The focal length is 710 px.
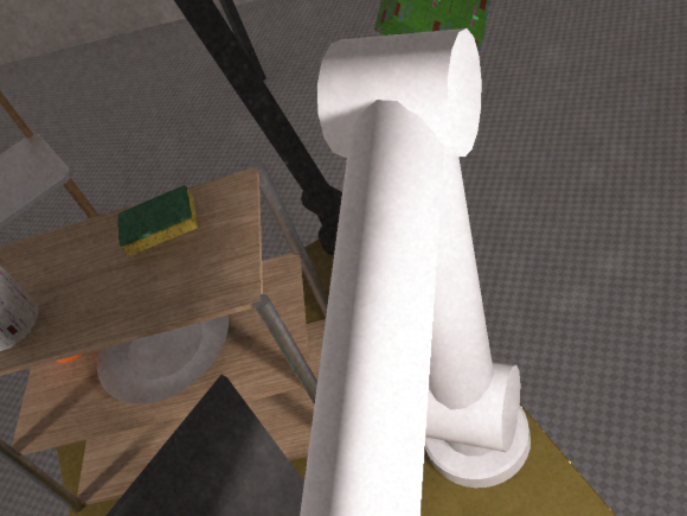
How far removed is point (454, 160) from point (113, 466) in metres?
0.802

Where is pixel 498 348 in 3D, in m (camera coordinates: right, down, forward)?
(0.429, 0.251, 2.027)

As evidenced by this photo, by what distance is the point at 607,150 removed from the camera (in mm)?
2403

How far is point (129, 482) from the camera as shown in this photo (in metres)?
1.122

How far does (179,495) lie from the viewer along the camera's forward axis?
2.071 feet

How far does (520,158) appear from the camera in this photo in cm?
249.1

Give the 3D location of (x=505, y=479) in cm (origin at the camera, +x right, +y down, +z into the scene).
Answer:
(21.3, 29.4, 96.6)

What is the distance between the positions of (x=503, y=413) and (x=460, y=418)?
5.3 centimetres

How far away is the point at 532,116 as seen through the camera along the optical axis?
8.568ft

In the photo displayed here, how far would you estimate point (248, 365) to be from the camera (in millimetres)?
980

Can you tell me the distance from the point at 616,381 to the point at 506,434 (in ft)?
3.576

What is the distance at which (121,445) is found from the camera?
3.851 feet

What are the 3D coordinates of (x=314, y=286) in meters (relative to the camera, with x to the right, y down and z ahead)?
(-0.047, 0.046, 1.150)

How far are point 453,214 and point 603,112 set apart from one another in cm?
203.0

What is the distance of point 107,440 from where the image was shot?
3.899 ft

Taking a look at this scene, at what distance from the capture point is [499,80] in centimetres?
280.3

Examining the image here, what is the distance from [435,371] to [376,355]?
36.0cm
